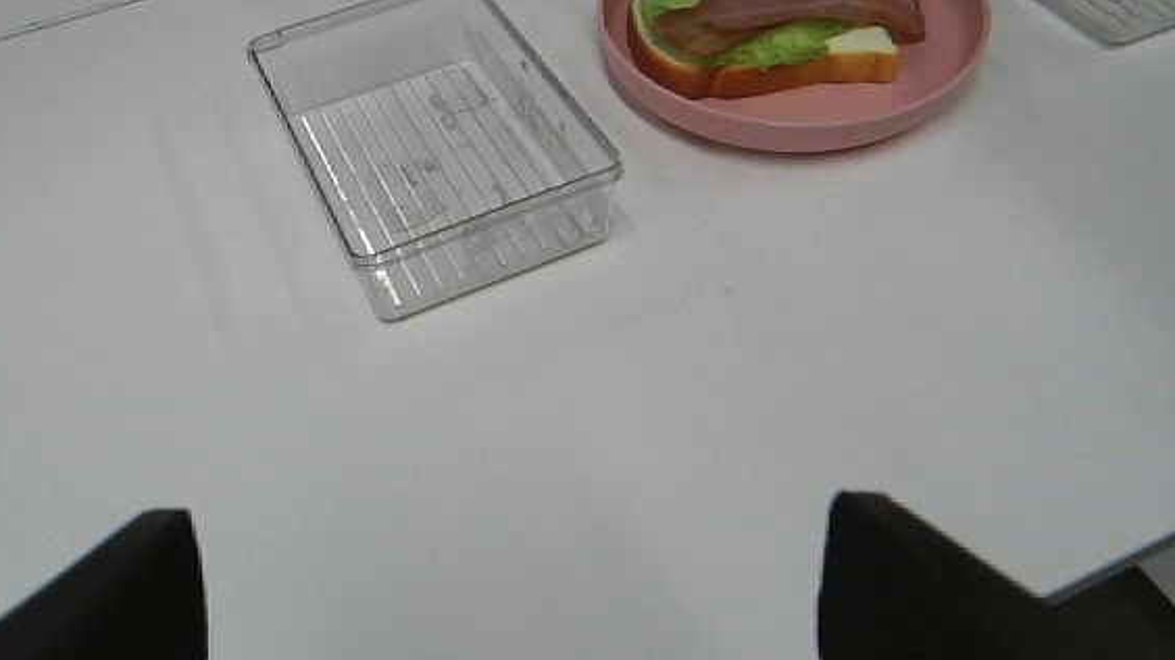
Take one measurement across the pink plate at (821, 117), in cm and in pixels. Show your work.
Real span ≈ 20.4 cm
Edges: (601, 28), (988, 28)
Span in the image = 988 - 601 = 387 px
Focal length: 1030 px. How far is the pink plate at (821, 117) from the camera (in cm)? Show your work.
Depth = focal length * real span / span in the image = 1030 * 20.4 / 387 = 54.3 cm
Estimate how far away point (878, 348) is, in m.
0.447
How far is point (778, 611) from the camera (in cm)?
37.3
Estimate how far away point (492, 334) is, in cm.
46.9
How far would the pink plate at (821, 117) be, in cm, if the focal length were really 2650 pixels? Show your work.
Depth = focal length * real span / span in the image = 2650 * 20.4 / 387 = 139.7 cm
